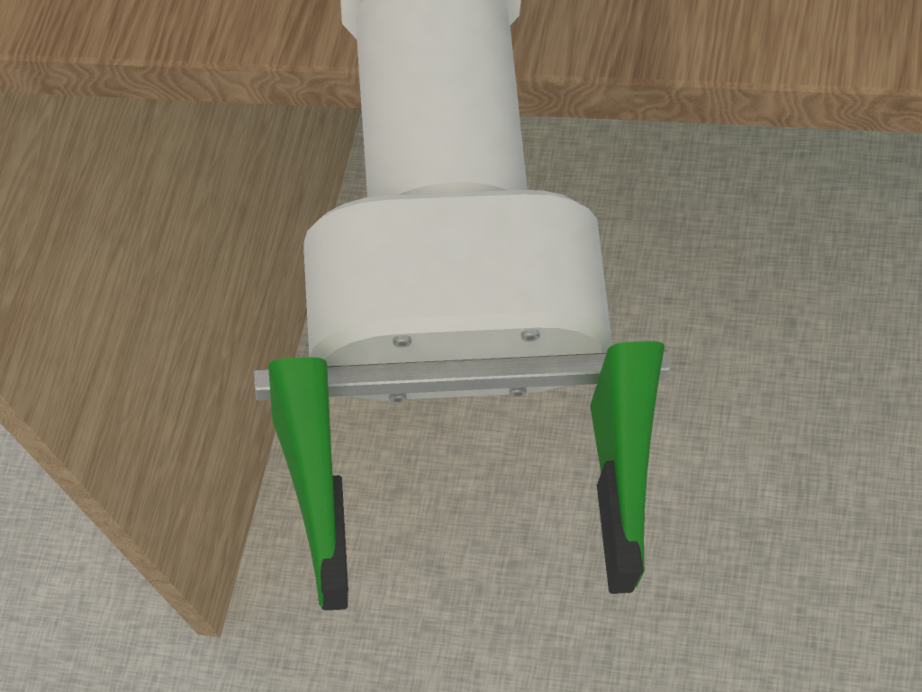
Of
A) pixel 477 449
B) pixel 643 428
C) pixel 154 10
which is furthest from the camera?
pixel 477 449

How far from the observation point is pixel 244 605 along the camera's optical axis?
1.57 meters

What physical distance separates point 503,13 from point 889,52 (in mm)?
259

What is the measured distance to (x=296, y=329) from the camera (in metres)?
1.68

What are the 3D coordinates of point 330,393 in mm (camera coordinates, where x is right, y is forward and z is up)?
(-35, 525, -13)

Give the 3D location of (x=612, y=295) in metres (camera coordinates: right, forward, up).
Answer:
(0.129, 1.642, 0.043)

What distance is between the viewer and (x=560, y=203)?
1.725 ft

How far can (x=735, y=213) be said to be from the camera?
165.5 centimetres

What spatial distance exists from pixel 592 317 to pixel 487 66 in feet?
0.27

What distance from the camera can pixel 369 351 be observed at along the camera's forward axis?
1.694 feet

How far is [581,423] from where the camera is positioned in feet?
5.22

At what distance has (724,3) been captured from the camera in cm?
79.7

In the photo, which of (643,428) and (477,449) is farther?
(477,449)

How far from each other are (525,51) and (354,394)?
12.47 inches

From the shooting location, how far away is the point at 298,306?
167.7 centimetres

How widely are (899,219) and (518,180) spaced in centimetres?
113.6

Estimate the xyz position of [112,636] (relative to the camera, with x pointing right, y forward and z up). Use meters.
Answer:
(-0.286, 1.587, -0.238)

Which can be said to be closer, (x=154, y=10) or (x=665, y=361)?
(x=665, y=361)

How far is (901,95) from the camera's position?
2.494ft

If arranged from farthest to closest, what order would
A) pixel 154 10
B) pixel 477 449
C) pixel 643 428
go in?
pixel 477 449 > pixel 154 10 > pixel 643 428

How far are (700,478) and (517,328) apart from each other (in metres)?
1.05
